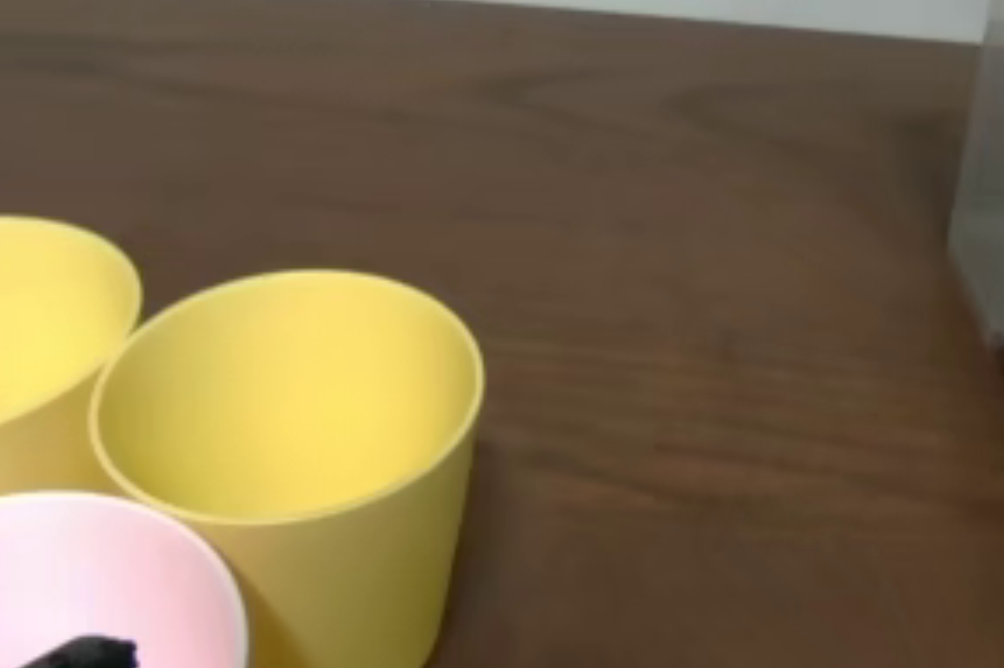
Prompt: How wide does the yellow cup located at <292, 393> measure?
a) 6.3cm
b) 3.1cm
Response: a

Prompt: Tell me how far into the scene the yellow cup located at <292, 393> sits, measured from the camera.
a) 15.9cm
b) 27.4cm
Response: b

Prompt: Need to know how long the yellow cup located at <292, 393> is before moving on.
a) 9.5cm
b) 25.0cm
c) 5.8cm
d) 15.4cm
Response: a

